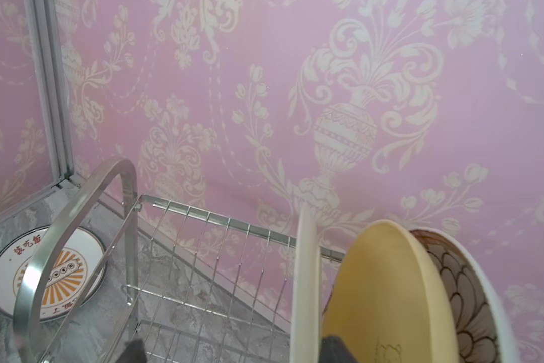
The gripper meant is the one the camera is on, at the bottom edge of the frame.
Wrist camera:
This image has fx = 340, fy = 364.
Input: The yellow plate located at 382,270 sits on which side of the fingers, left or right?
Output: In the photo, the yellow plate located at 382,270 is found to the right of the gripper.
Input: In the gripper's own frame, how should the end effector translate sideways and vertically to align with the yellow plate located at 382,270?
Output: To center the yellow plate located at 382,270 on the tool axis, the gripper moves 12.0 cm to the right and 10.3 cm down.
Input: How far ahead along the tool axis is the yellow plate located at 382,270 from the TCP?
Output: The forward distance from the fingertips along the gripper's pointing direction to the yellow plate located at 382,270 is 14.6 cm.
